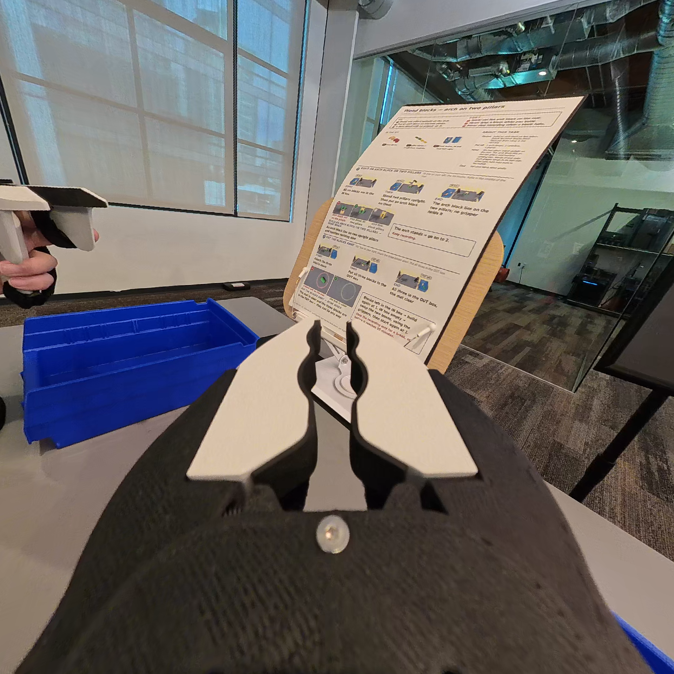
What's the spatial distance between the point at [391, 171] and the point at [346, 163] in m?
3.44
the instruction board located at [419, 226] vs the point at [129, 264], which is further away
point at [129, 264]
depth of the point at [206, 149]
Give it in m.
2.66
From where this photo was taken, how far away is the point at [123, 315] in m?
0.51
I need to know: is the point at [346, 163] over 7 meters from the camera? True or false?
False
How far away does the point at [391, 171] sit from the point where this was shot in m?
0.46
